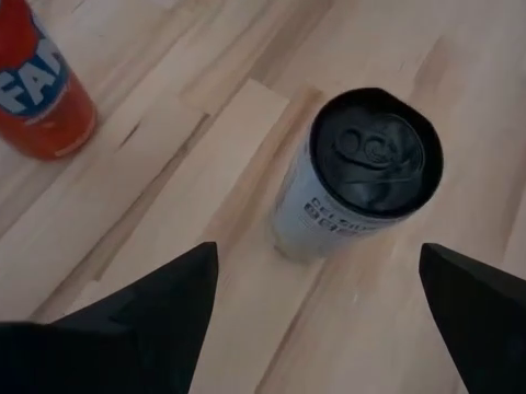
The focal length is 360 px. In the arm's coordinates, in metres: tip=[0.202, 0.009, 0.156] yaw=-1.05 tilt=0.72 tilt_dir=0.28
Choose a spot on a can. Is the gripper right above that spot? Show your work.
Can: pixel (11, 83)
Spot straight below the gripper: (264, 302)
Offset right in the picture ≈ -0.146 m
Offset up in the picture ≈ 0.100 m
Picture right, in the arm's axes = (cos(yaw), sin(yaw)) = (cos(-1.05), sin(-1.05)) = (0.498, -0.867)
Picture up, in the arm's axes = (-sin(yaw), cos(yaw)) = (0.867, 0.498)
Move = offset right × picture right + offset up × picture up = -0.146 × (0.498, -0.867) + 0.100 × (0.867, 0.498) = (0.014, 0.176) m
New position = tip + move = (0.202, 0.009) + (0.014, 0.176) = (0.216, 0.185) m
Distance to move = √(0.014² + 0.176²) = 0.177 m
Lined up (within 0.02 m)? 0.177 ≥ 0.02, so no
